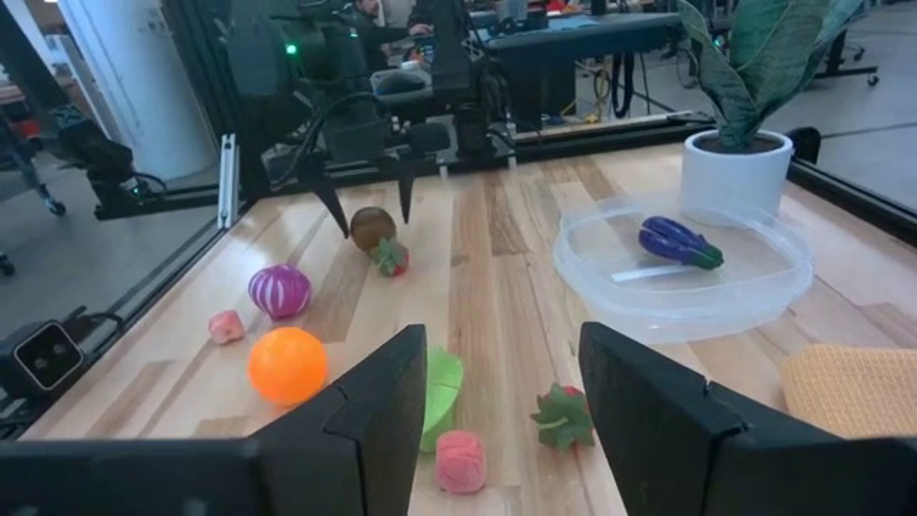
Q1. If the image were flipped left-to-right, on which side of the purple eggplant would the kiwi be, left or right?
A1. right

Q2. If you number the objects in this photo along a horizontal line so that the purple eggplant gets a smaller number than the kiwi, do you start counting from the right or left?
A2. right

